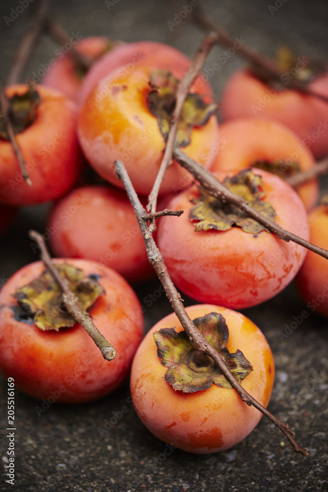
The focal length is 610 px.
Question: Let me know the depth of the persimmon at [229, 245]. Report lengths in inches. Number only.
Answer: 11.3

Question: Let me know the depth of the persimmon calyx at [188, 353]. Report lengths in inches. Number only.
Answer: 10.9

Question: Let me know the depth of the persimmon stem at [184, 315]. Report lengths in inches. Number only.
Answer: 10.2

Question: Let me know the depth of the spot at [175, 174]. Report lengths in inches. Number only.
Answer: 12.4

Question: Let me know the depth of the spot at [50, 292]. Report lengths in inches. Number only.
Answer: 12.1

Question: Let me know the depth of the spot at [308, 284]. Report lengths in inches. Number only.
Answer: 13.0

